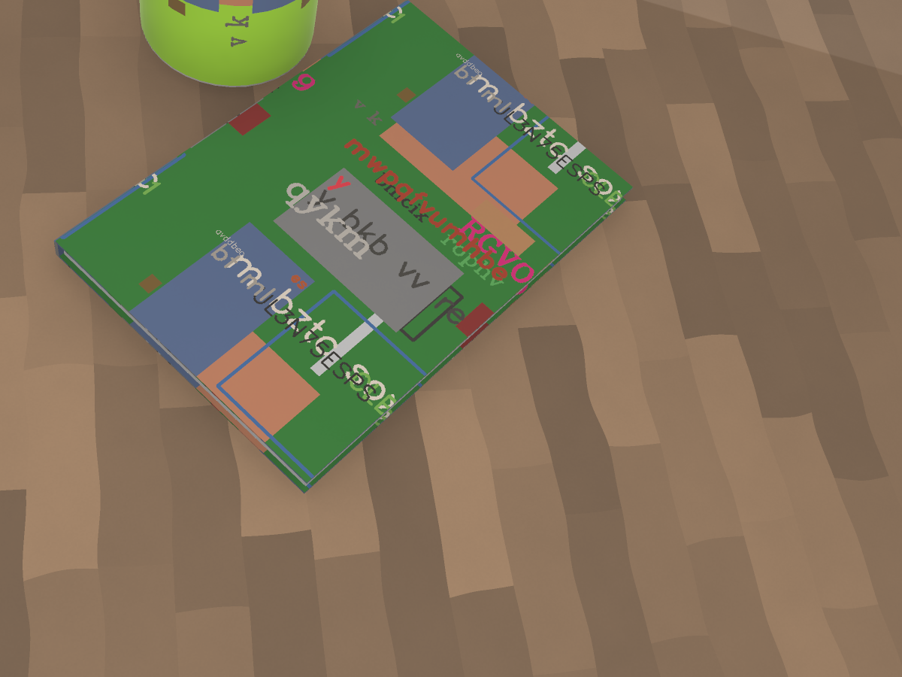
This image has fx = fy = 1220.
farther from lens, the spot at pixel <860, 437> or the spot at pixel <834, 71>:
The spot at pixel <834, 71>.
distance camera to the book seen at <344, 237>:
482 mm.
depth to the spot at pixel <379, 223>:
488 mm.
